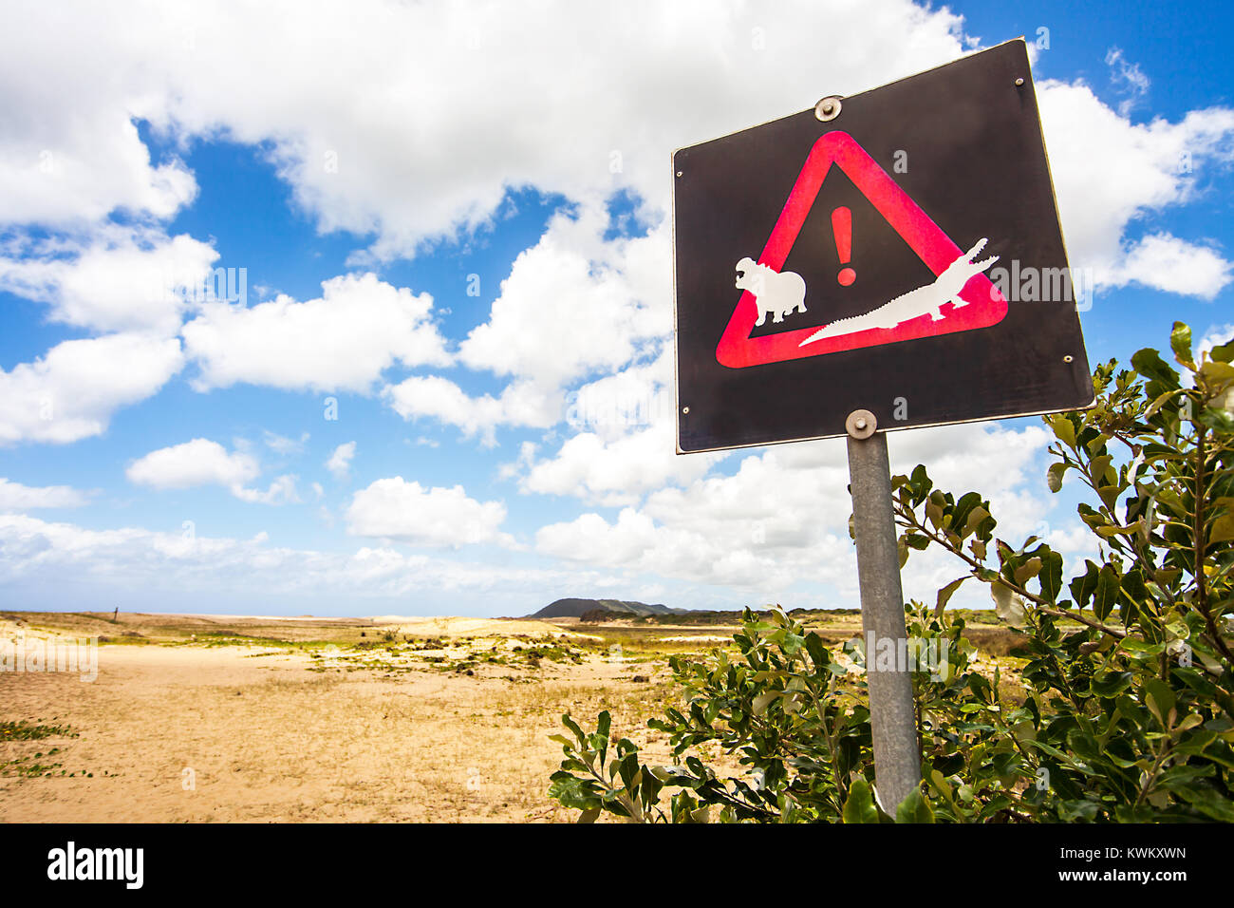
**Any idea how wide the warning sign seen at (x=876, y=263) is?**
Approx. 24.7 inches

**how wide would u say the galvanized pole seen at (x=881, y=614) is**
Approx. 2.2 inches

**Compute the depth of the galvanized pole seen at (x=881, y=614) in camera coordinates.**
Approx. 38.5 inches

